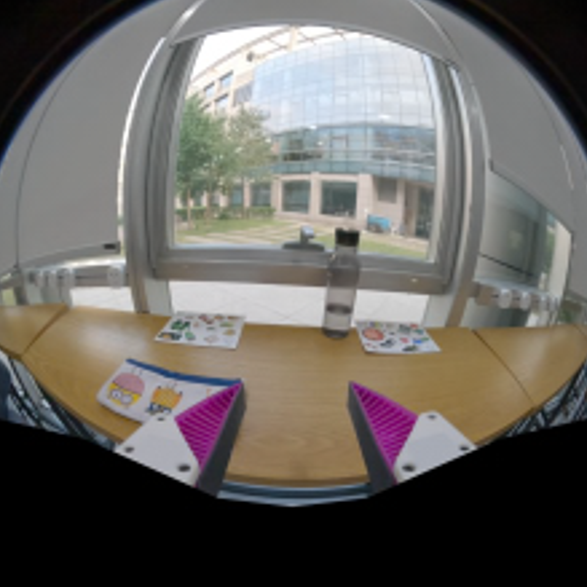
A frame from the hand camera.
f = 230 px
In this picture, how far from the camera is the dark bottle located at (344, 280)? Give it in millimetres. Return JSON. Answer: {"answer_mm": 502}
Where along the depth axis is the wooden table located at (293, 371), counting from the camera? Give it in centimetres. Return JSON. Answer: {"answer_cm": 43.9}
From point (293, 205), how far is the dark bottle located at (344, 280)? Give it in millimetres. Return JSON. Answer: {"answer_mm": 259}
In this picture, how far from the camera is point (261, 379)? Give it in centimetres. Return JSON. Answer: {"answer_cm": 41.2}
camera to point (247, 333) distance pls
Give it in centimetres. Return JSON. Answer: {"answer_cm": 55.1}
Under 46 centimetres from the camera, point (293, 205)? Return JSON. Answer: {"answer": false}
